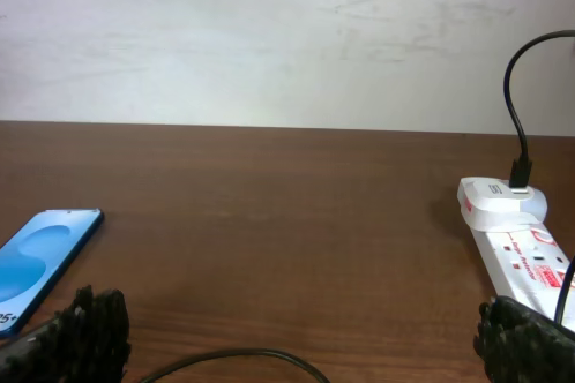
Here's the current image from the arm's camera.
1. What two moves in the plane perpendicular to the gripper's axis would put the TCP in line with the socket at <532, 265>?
18.4 cm to the right; 12.6 cm down.
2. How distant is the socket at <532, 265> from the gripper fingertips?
28.6 cm.
